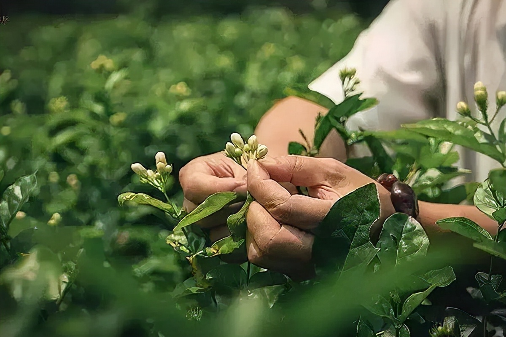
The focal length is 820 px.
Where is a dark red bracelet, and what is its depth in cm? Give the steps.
Position in the image: (400, 195)
Opposite edges: (382, 174), (417, 216)
Size in pixels = √((417 - 382)² + (216 - 174)²) = 55 px
Physical size ≈ 5.2 cm
Distance from the camera = focal length · physical size / size in pixels = 820 · 5.2 / 55 = 77.5 cm
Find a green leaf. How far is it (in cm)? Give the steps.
Position in the image: (208, 207)
Opposite edges: (174, 228), (234, 192)
Size in pixels = √((234 - 174)² + (228 - 192)²) = 70 px
Physical size ≈ 6.4 cm
Distance from the camera = focal length · physical size / size in pixels = 820 · 6.4 / 70 = 75.0 cm
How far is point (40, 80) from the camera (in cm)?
100.6
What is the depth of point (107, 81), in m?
1.068
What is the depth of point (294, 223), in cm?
70.7
